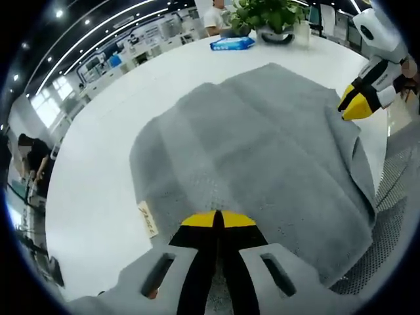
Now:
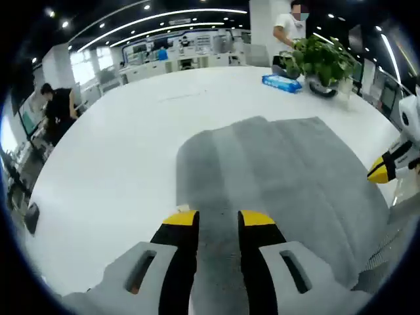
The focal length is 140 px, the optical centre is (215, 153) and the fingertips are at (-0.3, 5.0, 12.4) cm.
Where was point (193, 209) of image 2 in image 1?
[150, 204]
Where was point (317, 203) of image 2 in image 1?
[290, 153]
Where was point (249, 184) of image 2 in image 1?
[199, 156]
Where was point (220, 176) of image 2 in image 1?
[167, 160]
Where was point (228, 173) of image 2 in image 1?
[175, 154]
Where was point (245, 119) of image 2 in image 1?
[191, 90]
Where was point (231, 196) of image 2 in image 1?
[181, 177]
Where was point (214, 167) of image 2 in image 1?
[161, 152]
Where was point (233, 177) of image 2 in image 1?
[181, 156]
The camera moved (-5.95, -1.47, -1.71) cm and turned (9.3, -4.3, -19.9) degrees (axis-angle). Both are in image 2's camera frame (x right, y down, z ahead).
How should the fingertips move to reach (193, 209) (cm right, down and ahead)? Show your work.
Match in image 1: (150, 204)
Lens distortion: too large to triangulate
Estimated depth ≈ 15.7 cm
Right of the camera ≈ -2.7 cm
Down from the camera ≈ 6.8 cm
From the fingertips = (right, down, depth) - fingertips = (-2.7, 6.8, 15.7) - (-0.3, 5.0, 12.4) = (-2.4, 1.8, 3.3) cm
Would the fingertips close on that exact spot? no
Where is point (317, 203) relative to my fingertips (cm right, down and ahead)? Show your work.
Match in image 1: (290, 153)
Lens distortion: too large to triangulate
Estimated depth ≈ 15.2 cm
Right of the camera ≈ 14.8 cm
Down from the camera ≈ 7.3 cm
From the fingertips = (right, down, depth) - fingertips = (14.8, 7.3, 15.2) - (-0.3, 5.0, 12.4) = (15.1, 2.3, 2.8) cm
Would the fingertips close on that exact spot? no
